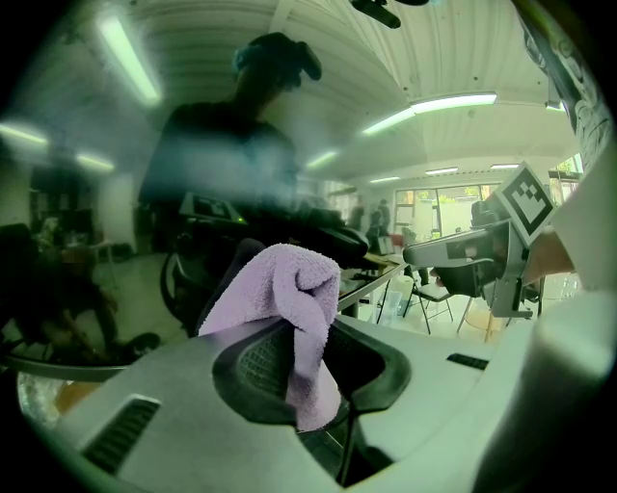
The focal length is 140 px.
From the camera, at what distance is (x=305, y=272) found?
0.079 metres

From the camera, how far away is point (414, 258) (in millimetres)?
154

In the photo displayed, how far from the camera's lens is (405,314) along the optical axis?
170.5 centimetres
